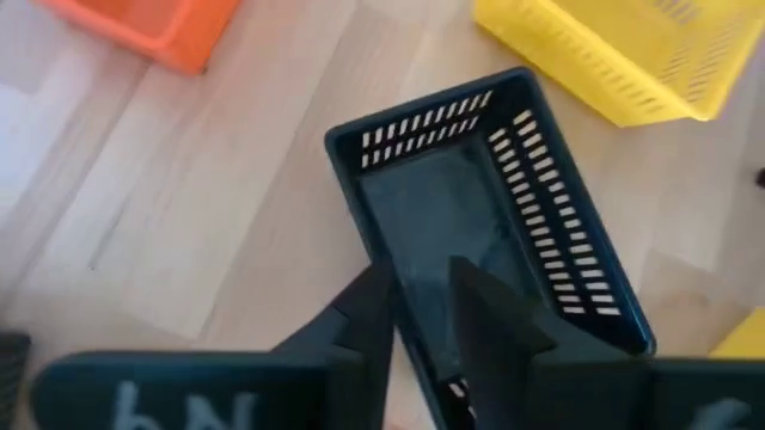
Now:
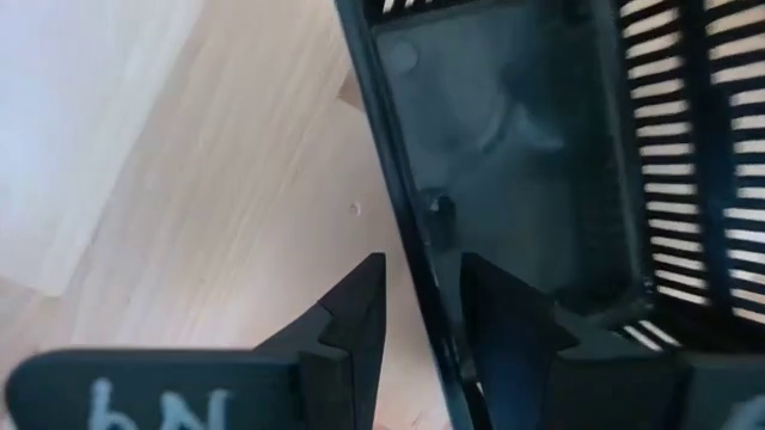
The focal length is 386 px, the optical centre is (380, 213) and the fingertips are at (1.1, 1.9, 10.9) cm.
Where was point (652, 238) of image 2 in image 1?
[553, 285]
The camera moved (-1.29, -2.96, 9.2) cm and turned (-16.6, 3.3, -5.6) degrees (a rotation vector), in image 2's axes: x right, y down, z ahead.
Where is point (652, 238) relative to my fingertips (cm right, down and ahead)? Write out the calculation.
Same point in image 1: (553, 285)
Lens distortion: small
Without the rotation = (553, 285) rotated by (16.6, -3.3, 5.6) degrees = (522, 187)
Disparity in x = 522 - 652 = -130 px
Pixels from centre = 522 - 380 = 142 px
Depth = (focal length × move right - pixels from centre × move ahead) / disparity = (386 × (-1.29) - 142 × 9.2) / (-130) = (-497.94 - 1306.4) / (-130) = -1804.34 / (-130) = 13.9 cm
Right of the camera = (x - centre x) × depth / focal length = (652 - 380) × 13.9 / 386 = 9.8 cm
Down from the camera = (y - centre y) × depth / focal length = (238 - 213) × 13.9 / 386 = 0.9 cm
From the fingertips = (right, down, depth) - fingertips = (9.8, 0.9, 13.9) - (1.1, 1.9, 10.9) = (8.7, -1.0, 3.0) cm
If I closed now, would that point be between the fingertips? no
